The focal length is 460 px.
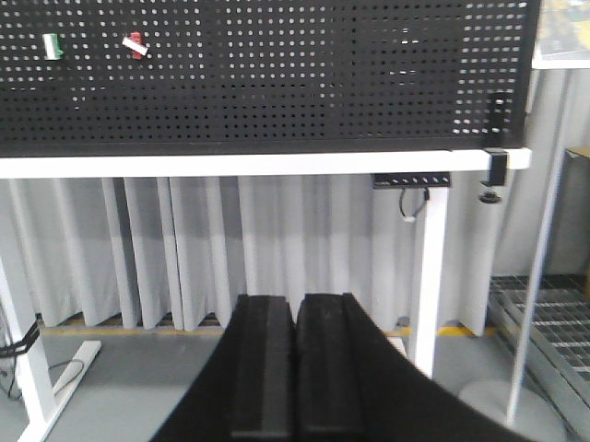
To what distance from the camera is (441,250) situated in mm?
1092

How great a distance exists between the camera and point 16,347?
3.871 ft

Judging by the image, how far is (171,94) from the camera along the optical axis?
2.427 feet

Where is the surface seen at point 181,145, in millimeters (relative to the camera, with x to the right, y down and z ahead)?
(-189, -102, 767)

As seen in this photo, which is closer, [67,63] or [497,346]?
[67,63]

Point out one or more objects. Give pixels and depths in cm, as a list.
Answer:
- red switch [135,44]: 69.8 cm

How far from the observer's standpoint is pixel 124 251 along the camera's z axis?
159.7 cm

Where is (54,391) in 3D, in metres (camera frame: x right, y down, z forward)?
(-0.725, 0.562, 1.398)

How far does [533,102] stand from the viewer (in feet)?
4.97

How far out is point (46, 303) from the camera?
5.565 feet

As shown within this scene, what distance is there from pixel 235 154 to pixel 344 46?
247mm

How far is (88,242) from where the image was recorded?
1620 millimetres

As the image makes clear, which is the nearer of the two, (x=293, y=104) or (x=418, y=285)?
(x=293, y=104)

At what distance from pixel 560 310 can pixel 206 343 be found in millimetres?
1193

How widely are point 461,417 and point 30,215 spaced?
5.816 feet

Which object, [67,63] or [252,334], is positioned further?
[67,63]

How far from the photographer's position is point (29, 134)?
0.76 m

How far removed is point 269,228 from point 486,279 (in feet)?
2.53
